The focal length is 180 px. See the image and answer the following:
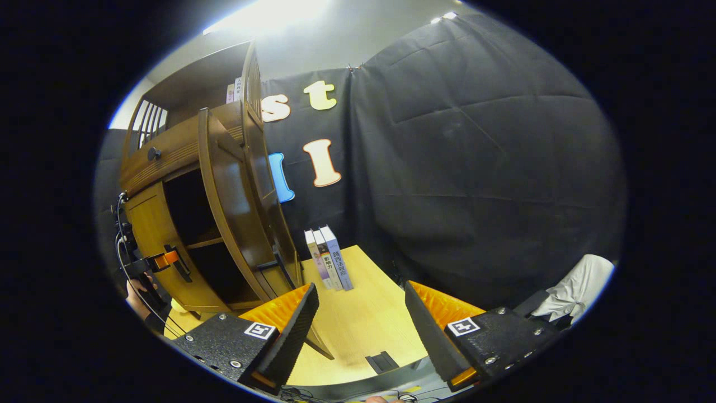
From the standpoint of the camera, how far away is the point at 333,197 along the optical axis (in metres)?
1.054

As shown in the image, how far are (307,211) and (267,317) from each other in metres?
0.965

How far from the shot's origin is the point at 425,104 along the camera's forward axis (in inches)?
21.82

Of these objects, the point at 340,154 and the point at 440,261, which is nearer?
the point at 440,261

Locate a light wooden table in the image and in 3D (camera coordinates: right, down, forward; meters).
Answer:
(364,319), at (0.016, 0.377, 0.428)

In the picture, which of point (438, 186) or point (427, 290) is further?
point (438, 186)

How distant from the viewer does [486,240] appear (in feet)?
1.484

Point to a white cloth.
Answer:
[576, 285]

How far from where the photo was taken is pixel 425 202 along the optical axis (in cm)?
66.7

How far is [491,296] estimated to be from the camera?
421 millimetres

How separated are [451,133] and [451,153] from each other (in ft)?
0.263

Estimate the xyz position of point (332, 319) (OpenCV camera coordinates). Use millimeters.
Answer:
(-82, 400, 446)

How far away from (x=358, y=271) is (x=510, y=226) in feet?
1.926

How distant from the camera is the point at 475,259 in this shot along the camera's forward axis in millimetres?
492

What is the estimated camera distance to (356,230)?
3.648 ft

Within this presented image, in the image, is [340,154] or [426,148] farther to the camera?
[340,154]

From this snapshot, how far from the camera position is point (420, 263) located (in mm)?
743

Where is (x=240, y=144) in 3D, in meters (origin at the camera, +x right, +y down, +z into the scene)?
(-0.278, -0.163, 0.330)

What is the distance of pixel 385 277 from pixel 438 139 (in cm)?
60.4
